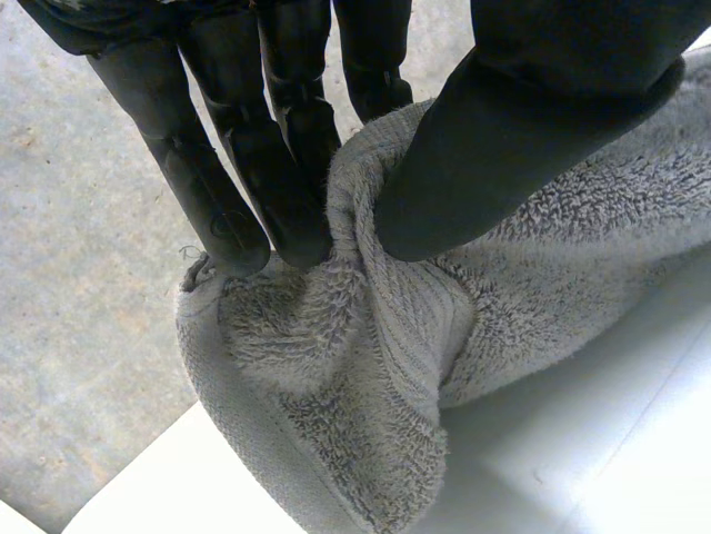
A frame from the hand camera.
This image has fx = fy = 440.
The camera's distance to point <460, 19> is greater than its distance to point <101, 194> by 20.7cm.
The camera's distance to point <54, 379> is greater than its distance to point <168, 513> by 14.4cm.
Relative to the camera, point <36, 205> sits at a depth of 55.5cm.
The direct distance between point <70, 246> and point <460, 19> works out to 74.3cm.
